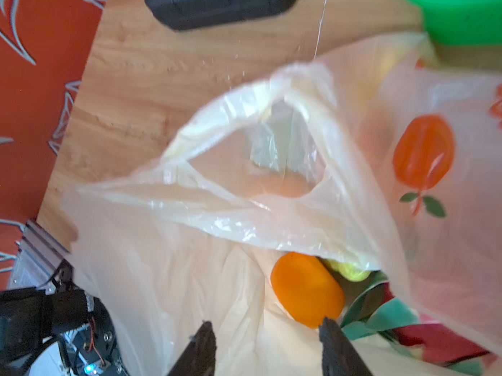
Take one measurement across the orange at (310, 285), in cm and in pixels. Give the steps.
Real size ≈ 5.0 cm
Edges: (284, 307), (328, 271)
Size in the image = sqrt((328 - 284)^2 + (307 - 271)^2) = 57 px
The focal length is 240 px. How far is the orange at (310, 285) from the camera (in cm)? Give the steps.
Depth = focal length * real size / size in the image = 240 * 5.0 / 57 = 21.1 cm
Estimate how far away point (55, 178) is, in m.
0.555
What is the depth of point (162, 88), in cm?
43.4
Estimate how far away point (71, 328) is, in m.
0.401
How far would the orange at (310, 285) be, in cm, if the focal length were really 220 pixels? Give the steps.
Depth = focal length * real size / size in the image = 220 * 5.0 / 57 = 19.3 cm
